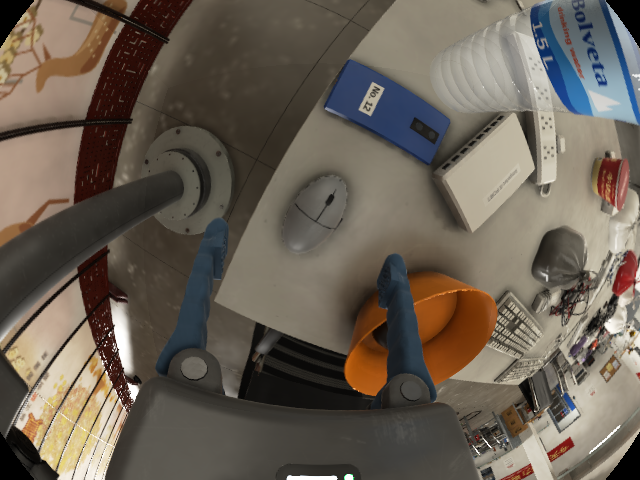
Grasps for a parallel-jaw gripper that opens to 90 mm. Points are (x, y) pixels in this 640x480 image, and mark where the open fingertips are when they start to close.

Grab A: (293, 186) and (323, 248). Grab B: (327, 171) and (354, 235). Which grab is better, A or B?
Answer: A

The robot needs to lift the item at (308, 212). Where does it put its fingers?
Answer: [[289, 190], [337, 236]]

